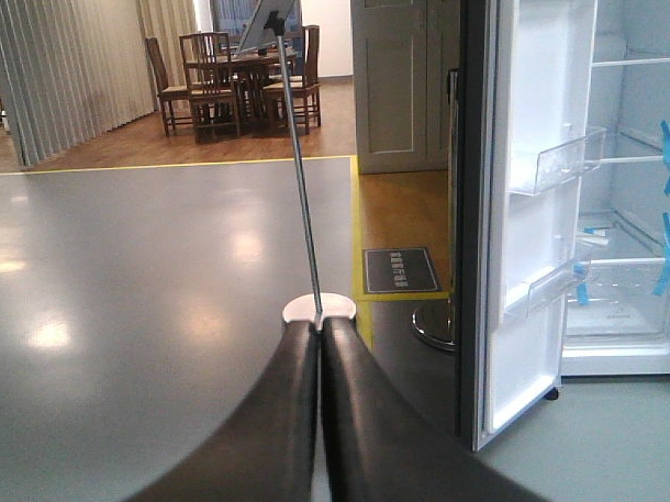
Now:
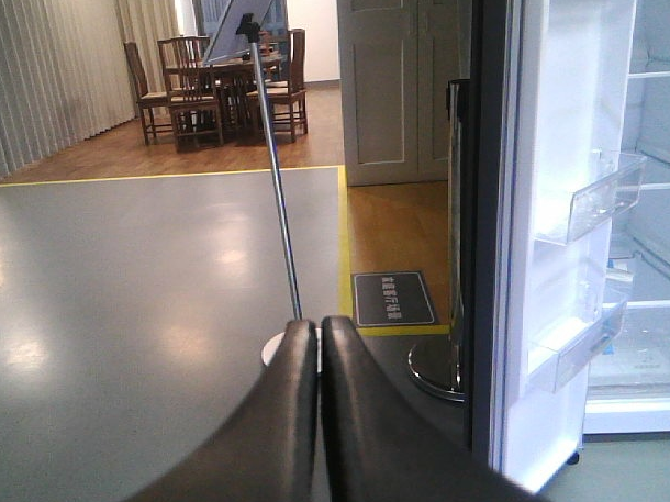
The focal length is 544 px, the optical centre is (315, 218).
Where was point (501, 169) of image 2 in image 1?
[483, 135]
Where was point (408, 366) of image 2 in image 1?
[412, 325]
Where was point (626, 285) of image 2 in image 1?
[601, 246]
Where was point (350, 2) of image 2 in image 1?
[363, 0]
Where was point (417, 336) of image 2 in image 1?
[421, 301]
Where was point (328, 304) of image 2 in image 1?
[342, 275]
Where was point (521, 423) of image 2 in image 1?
[502, 351]
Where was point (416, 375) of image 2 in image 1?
[420, 331]
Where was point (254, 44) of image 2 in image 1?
[279, 37]
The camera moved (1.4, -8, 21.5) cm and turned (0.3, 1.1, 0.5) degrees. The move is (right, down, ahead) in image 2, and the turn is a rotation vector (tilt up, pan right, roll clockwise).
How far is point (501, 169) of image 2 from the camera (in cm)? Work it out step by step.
In image 1: (483, 135)
Lens distortion: small
Without the rotation = (483, 135) rotated by (-0.3, -1.1, -0.5) degrees = (471, 137)
Shift in y = 137 − 169 = -32 px
Pixels from centre = 137 − 218 = -81 px
Depth = (focal length × move down − pixels from centre × move ahead) ÷ shift = (544 × (-8) − (-81) × 21.5) ÷ (-32) = (-4352 − (-1741.5)) ÷ (-32) = -2610.5 ÷ (-32) = 81.6 cm
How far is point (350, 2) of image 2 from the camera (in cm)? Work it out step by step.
In image 1: (363, 0)
Lens distortion: small
Without the rotation = (363, 0) rotated by (-0.3, -1.1, -0.5) degrees = (351, 3)
Shift in x = 351 − 350 = 1 px, too small to triangulate
Estimated depth ≈ 331.9 cm
